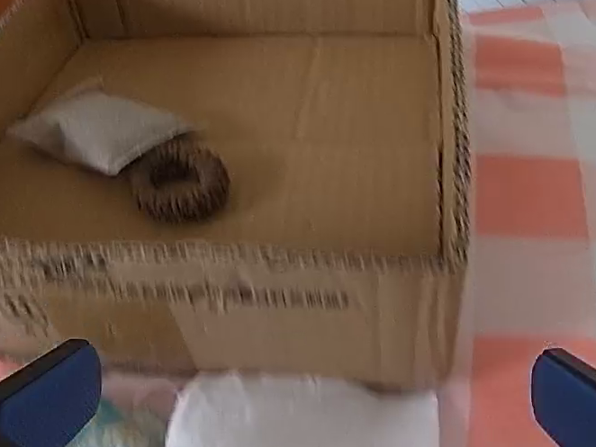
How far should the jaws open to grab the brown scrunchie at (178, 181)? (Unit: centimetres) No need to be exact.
around 4 cm
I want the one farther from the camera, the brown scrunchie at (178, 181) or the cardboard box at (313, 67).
the cardboard box
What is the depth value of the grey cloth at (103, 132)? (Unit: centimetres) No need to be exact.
around 32 cm
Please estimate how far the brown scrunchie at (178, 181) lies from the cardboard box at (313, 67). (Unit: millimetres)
around 124 mm
